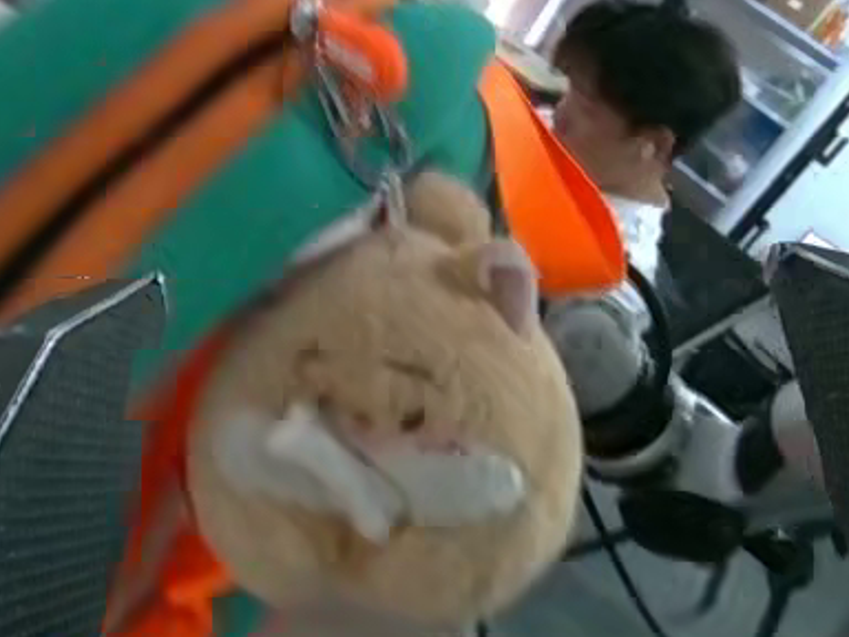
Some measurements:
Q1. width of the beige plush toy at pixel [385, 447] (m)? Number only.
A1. 0.09

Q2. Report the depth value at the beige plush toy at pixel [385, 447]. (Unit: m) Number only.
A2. 0.18

